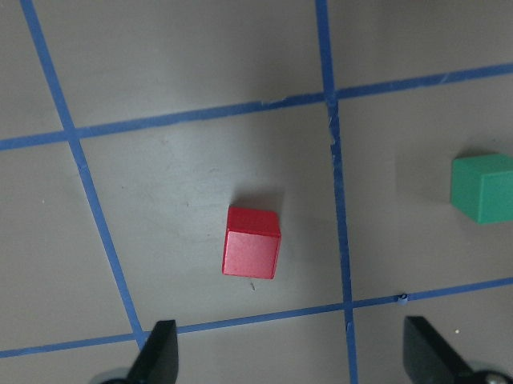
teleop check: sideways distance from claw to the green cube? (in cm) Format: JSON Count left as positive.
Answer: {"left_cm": -17.9}
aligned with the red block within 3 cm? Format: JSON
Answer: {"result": true}
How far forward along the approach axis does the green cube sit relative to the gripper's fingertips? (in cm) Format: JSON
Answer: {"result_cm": 16.7}
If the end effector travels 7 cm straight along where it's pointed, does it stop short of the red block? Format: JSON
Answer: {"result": true}
